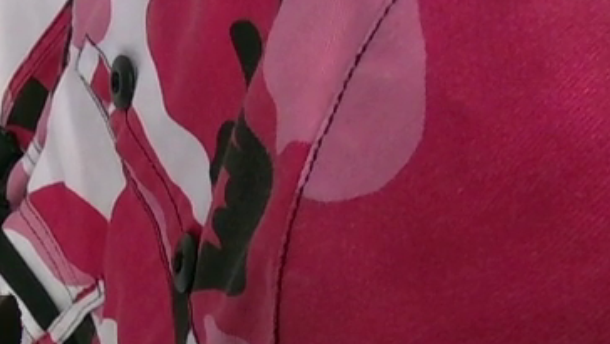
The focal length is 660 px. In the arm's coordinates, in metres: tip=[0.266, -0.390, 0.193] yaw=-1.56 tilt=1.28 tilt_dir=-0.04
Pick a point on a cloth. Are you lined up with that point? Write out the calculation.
Cloth: pixel (379, 145)
Spot straight below the gripper: (207, 314)
Offset right in the picture ≈ 0.021 m
Offset up in the picture ≈ 0.015 m
Picture right, in the arm's axes = (cos(yaw), sin(yaw)) = (cos(-1.56), sin(-1.56)) = (0.011, -1.000)
Picture up, in the arm's axes = (-sin(yaw), cos(yaw)) = (1.000, 0.011)
Move = offset right × picture right + offset up × picture up = 0.021 × (0.011, -1.000) + 0.015 × (1.000, 0.011) = (0.015, -0.021) m
Target = tip + move = (0.266, -0.390) + (0.015, -0.021) = (0.281, -0.411) m
Distance to move = √(0.015² + (-0.021)²) = 0.026 m
Lined up (within 0.02 m)? 0.026 ≥ 0.02, so no
